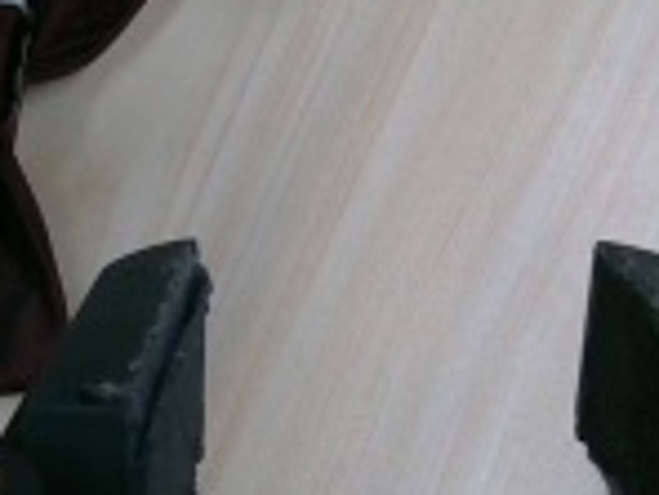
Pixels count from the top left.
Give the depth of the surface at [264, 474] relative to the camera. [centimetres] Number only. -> 21.0
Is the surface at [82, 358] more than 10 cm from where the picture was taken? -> no
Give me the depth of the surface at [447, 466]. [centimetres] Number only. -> 21.5
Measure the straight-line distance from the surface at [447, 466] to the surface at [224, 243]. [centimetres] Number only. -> 7.0
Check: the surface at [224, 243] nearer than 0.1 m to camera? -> no
